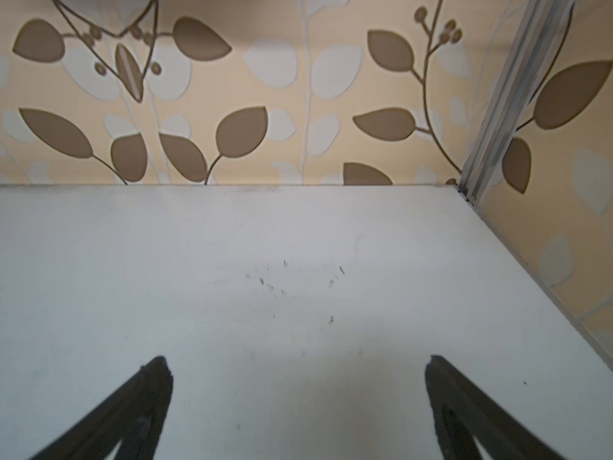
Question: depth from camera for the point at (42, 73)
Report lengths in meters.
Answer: 0.397 meters

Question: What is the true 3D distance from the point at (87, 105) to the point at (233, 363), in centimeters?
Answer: 47.8 centimeters

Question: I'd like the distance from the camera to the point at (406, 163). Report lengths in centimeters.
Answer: 49.2 centimeters

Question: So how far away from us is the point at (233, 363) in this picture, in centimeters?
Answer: 23.4 centimeters

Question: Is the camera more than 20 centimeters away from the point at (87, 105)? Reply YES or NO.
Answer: YES

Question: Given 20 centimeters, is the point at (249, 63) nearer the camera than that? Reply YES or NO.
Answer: NO

